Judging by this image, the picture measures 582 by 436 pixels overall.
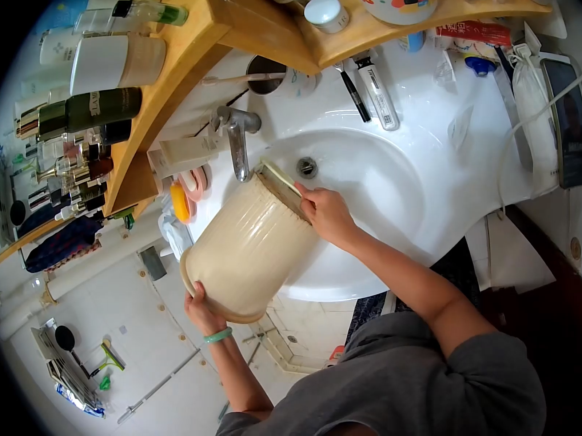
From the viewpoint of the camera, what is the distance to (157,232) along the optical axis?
57.19 inches

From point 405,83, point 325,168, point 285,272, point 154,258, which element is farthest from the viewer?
point 154,258

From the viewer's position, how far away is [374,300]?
55.9 cm

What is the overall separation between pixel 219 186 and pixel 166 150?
0.814 ft

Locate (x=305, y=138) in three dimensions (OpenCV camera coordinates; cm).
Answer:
(3.5, -20.5, 54.9)

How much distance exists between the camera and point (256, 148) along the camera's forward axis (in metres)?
0.468

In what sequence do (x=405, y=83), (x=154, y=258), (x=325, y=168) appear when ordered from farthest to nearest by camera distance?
(x=154, y=258)
(x=325, y=168)
(x=405, y=83)

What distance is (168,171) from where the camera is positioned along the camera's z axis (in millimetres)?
423

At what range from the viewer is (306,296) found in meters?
0.591

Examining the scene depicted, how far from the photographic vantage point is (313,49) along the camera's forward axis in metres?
0.175

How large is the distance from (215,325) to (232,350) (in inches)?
2.49

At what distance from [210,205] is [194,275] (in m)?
0.275

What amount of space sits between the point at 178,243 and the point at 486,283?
1.716 m

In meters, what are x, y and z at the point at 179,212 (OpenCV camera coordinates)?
(-0.367, -0.016, 0.666)

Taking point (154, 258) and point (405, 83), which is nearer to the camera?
point (405, 83)

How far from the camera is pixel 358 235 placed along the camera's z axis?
35.6cm

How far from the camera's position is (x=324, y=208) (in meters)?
0.361

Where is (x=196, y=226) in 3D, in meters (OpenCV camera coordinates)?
(-0.329, 0.029, 0.727)

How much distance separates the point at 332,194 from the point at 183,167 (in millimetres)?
349

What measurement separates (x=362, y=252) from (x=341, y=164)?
0.256 m

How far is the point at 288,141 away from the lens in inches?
22.77

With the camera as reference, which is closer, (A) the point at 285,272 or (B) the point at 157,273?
(A) the point at 285,272
